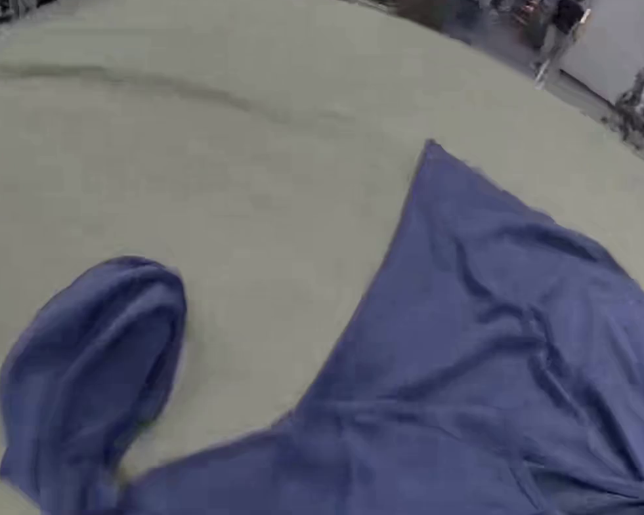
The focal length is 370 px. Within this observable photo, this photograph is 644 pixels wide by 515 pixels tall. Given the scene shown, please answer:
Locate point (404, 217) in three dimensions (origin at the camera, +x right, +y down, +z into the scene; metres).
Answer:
(0.072, -0.037, 0.327)

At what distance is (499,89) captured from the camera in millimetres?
783

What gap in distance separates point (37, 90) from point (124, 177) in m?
0.261

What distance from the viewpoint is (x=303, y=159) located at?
1.153 ft

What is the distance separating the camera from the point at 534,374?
22.1 centimetres

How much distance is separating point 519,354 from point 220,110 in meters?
0.362

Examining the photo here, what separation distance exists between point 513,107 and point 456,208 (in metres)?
0.528

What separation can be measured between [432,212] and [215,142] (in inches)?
8.30

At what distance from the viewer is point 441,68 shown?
0.729 m

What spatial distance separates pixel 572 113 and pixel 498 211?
3.094 feet

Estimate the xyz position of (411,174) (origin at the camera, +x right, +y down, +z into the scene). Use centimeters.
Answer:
(9.3, -9.0, 38.5)

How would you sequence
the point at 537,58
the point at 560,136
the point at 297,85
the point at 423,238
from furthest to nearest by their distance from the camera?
the point at 537,58
the point at 560,136
the point at 297,85
the point at 423,238

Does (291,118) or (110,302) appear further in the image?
(291,118)

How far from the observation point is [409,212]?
33.2 cm

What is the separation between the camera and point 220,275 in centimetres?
24.3

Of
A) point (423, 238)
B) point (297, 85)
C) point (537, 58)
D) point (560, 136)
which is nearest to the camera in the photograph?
point (423, 238)

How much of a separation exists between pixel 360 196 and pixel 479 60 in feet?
3.076

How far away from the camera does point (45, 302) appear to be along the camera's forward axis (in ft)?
0.651

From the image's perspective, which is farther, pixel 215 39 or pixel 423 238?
pixel 215 39

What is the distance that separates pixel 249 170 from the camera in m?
0.321

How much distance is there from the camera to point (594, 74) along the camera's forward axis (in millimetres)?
5388

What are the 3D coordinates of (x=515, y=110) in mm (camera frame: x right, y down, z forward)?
(401, -330, 701)

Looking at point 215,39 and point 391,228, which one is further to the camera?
point 215,39
